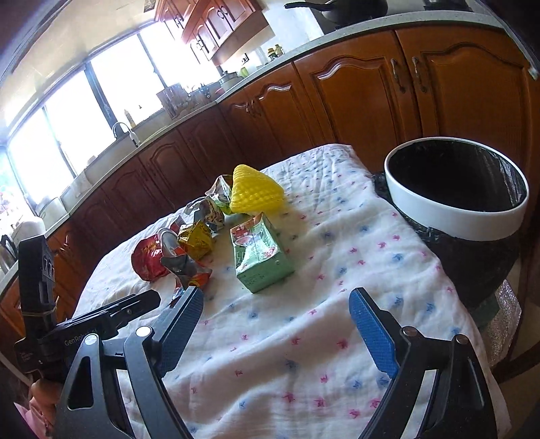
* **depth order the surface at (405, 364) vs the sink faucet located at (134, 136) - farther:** the sink faucet located at (134, 136)
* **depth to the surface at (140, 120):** 54.5 in
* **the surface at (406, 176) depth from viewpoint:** 9.2 in
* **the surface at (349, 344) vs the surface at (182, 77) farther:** the surface at (182, 77)
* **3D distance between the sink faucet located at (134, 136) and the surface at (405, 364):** 75.6 in
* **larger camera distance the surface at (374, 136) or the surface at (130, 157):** the surface at (130, 157)
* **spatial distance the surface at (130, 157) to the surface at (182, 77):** 42.1 in
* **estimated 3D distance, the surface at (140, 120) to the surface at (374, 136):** 73.4 in
